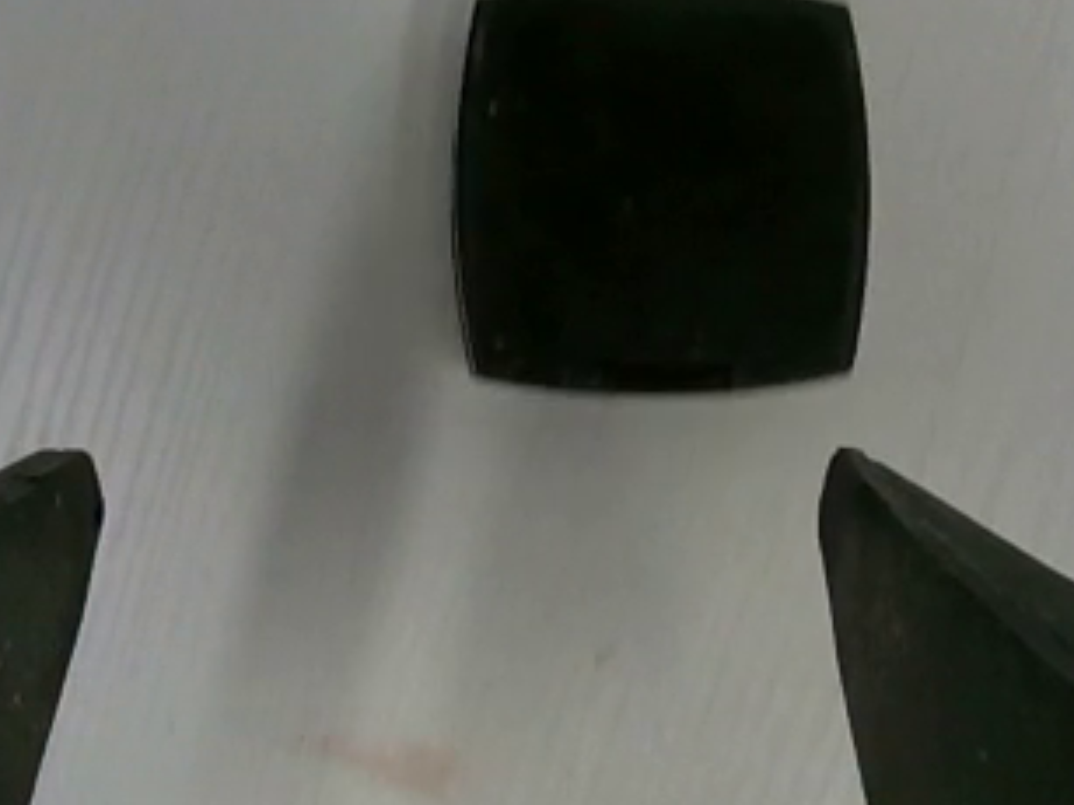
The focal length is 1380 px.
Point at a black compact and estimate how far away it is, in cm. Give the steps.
Pixel: (659, 187)
Opposite edges: (456, 187), (869, 187)
Apparent size = 869 - 456 = 413 px
Actual size: about 6.5 cm
Distance = focal length * actual size / apparent size = 1380 * 6.5 / 413 = 21.7 cm
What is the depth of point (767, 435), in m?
0.238
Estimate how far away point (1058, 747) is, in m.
0.087
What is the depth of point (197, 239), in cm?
22.9
